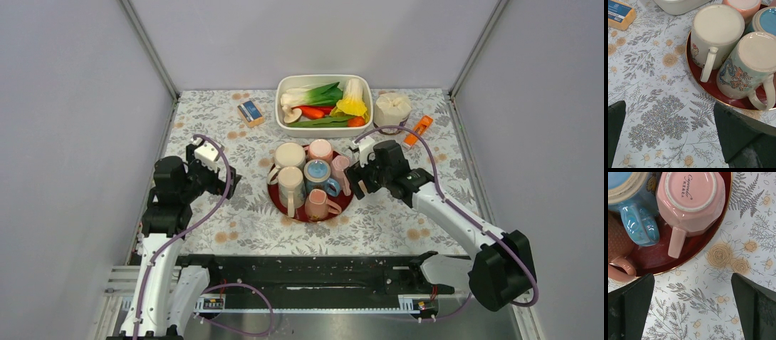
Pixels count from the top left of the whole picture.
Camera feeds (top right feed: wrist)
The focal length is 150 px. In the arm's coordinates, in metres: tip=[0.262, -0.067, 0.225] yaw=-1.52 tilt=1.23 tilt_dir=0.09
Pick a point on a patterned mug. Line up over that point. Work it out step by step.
Patterned mug: pixel (750, 64)
Going straight down, the gripper lands at: (679, 125)
Offset right in the image ~ 0.119 m
Offset up in the image ~ 0.076 m
Image right, in the arm's axes = (cos(yaw), sin(yaw)) = (cos(-1.52), sin(-1.52)) = (0.051, -0.999)
Image up, in the arm's axes = (-sin(yaw), cos(yaw)) = (0.999, 0.051)
Move = offset right * image right + offset up * image up = 0.119 * (0.051, -0.999) + 0.076 * (0.999, 0.051) = (0.082, -0.115) m
Target = tip + move = (0.262, -0.067) + (0.082, -0.115) = (0.344, -0.182) m
Length of the move = sqrt(0.082**2 + (-0.115)**2) = 0.141 m
Lined up to begin with (within 0.02 m)? 0.141 >= 0.02, so no
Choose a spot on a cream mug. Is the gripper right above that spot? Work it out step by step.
Cream mug: pixel (717, 30)
Going straight down, the gripper lands at: (679, 125)
Offset right in the image ~ 0.084 m
Offset up in the image ~ 0.167 m
Image right, in the arm's axes = (cos(yaw), sin(yaw)) = (cos(-1.52), sin(-1.52)) = (0.051, -0.999)
Image up, in the arm's axes = (-sin(yaw), cos(yaw)) = (0.999, 0.051)
Move = offset right * image right + offset up * image up = 0.084 * (0.051, -0.999) + 0.167 * (0.999, 0.051) = (0.171, -0.075) m
Target = tip + move = (0.262, -0.067) + (0.171, -0.075) = (0.433, -0.142) m
Length of the move = sqrt(0.171**2 + (-0.075)**2) = 0.187 m
Lined up (within 0.02 m)? 0.187 >= 0.02, so no
